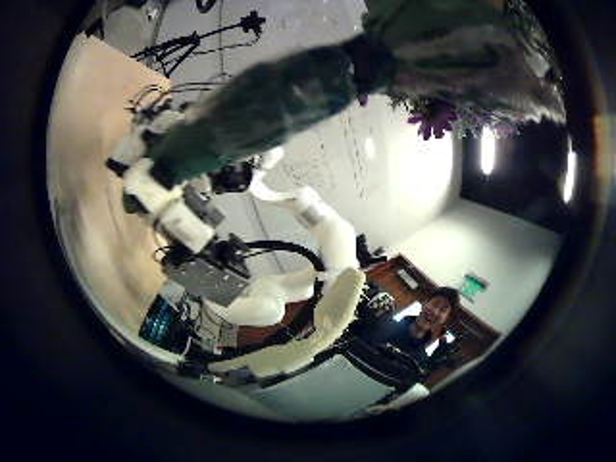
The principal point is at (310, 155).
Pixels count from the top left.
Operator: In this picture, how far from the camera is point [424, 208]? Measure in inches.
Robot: 51.1
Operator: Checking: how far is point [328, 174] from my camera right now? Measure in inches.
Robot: 42.6
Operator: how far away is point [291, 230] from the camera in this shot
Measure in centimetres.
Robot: 113.5
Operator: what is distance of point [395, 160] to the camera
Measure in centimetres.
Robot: 117.7
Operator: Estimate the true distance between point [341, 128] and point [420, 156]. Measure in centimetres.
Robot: 89.7
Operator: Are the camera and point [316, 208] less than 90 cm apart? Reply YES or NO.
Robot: YES.
